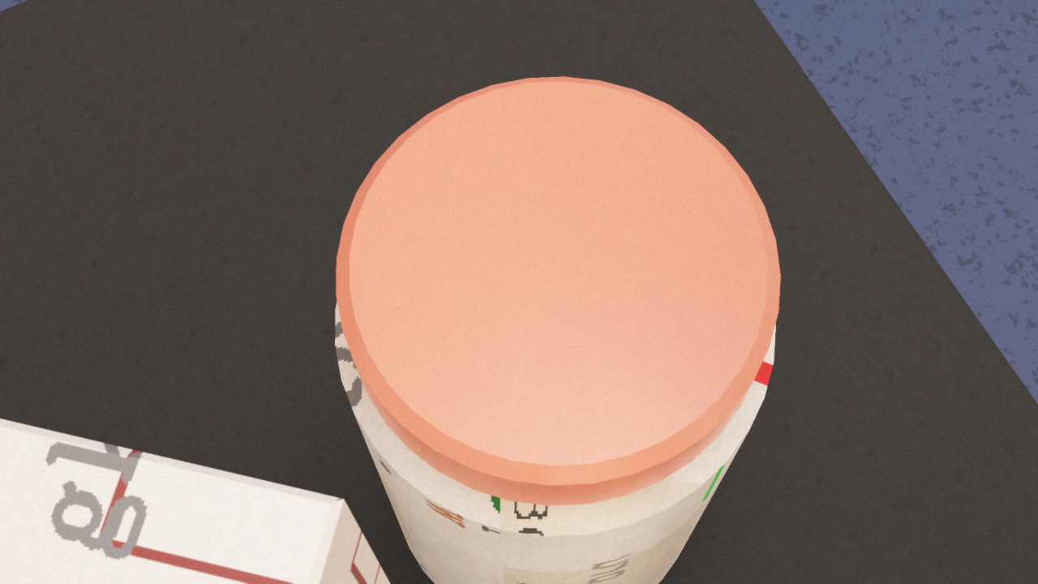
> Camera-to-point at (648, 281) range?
That's 17.0 centimeters.
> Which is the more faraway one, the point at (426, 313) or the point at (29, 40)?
The point at (29, 40) is more distant.
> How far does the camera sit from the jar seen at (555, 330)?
16.7 centimeters from the camera.
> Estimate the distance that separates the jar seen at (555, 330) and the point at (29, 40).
I get 21.4 centimeters.
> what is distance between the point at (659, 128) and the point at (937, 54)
Around 103.0 centimeters.
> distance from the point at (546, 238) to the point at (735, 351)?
Close to 2.9 centimeters.
